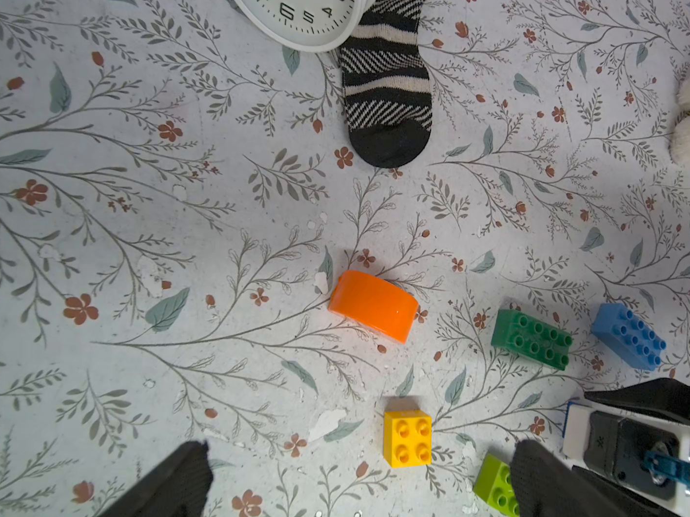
What's the overall length of the dark green brick located at [526, 335]?
A) 7 cm
B) 3 cm

A

would the dark green brick located at [526, 335] be more than 6 cm across
A) No
B) Yes

A

How broad is the yellow brick located at [406, 449]?
A) 4 cm
B) 6 cm

A

